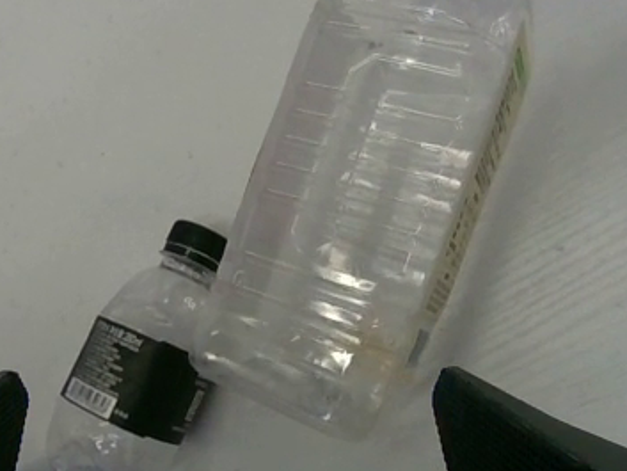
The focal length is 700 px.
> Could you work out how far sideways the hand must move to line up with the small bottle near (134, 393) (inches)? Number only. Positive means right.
-1.7
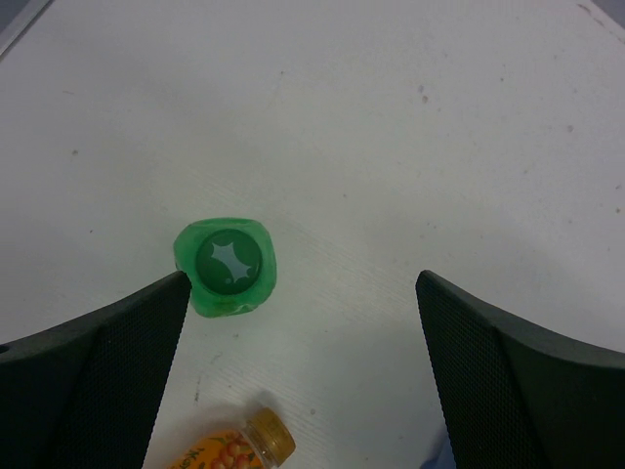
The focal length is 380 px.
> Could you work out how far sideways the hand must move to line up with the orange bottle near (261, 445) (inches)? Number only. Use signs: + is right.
-1.4
